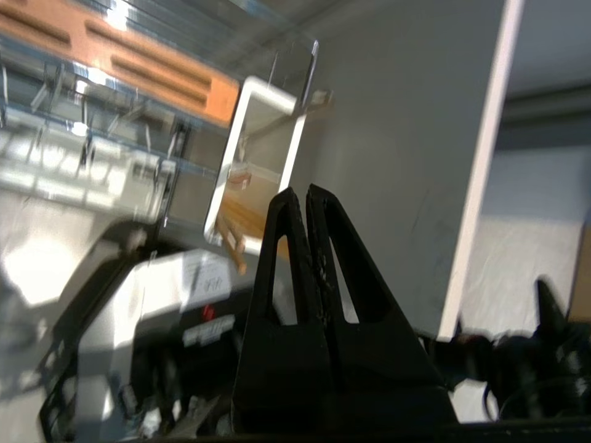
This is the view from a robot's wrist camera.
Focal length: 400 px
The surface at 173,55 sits 35.2 cm from the camera.
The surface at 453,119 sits 32.1 cm from the camera.
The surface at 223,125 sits 40.3 cm from the camera.
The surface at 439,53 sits 34.5 cm from the camera.
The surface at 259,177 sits 45.5 cm from the camera.
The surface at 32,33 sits 30.4 cm from the camera.
